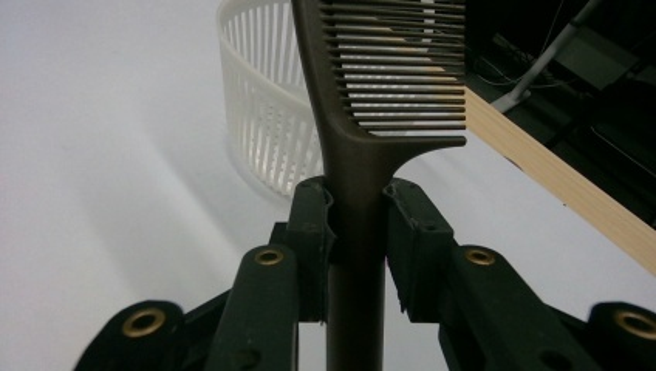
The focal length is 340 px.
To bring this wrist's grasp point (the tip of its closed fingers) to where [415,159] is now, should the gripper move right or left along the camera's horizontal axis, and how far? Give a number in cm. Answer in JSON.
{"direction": "right", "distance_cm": 6.7}

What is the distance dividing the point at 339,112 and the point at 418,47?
2.4cm

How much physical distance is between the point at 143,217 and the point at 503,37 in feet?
6.264

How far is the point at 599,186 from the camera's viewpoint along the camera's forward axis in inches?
49.26

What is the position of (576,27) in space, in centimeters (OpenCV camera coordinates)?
(88.6, -56.3, 118.8)

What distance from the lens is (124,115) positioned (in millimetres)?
255

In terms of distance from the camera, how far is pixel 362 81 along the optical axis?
0.257ft

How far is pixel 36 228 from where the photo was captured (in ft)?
0.643

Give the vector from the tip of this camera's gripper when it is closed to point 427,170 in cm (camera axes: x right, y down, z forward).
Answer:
(7.7, -1.9, 17.5)

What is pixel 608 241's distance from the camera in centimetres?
28.2

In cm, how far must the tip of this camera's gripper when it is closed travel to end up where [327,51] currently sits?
5.2

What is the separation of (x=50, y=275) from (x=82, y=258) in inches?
0.64

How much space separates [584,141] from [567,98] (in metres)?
0.929

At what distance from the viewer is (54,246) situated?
0.631 ft

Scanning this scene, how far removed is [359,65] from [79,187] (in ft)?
0.716

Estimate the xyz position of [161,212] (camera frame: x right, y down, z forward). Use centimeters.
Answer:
(-10.7, 1.8, 21.7)

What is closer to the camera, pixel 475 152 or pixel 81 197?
pixel 81 197

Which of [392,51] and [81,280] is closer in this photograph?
[392,51]

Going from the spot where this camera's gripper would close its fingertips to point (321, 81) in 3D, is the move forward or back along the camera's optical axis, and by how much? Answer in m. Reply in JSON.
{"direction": "back", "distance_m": 0.035}

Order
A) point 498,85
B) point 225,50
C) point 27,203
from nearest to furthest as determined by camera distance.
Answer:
point 225,50 < point 27,203 < point 498,85

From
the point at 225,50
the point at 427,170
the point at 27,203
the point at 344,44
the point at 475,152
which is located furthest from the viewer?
the point at 475,152

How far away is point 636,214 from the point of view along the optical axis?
47.94 inches

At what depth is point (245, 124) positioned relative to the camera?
0.207 metres

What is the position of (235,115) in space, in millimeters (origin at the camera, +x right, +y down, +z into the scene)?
(-58, -44, 212)

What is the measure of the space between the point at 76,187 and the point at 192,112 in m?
0.098

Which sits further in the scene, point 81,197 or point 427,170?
point 427,170

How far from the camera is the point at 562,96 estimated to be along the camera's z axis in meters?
1.585
